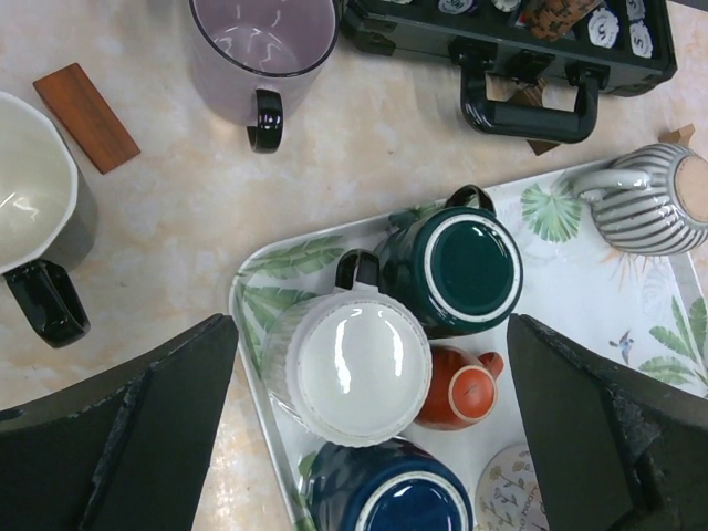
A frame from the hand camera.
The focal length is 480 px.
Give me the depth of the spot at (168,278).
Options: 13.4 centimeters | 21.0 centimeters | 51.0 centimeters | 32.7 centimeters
32.7 centimeters
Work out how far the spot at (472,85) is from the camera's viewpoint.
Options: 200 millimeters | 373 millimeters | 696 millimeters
373 millimeters
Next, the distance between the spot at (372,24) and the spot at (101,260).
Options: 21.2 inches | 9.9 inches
9.9 inches
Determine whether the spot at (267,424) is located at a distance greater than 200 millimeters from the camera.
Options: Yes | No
Yes
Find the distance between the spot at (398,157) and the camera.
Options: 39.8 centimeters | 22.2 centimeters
39.8 centimeters
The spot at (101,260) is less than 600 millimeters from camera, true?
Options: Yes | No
Yes
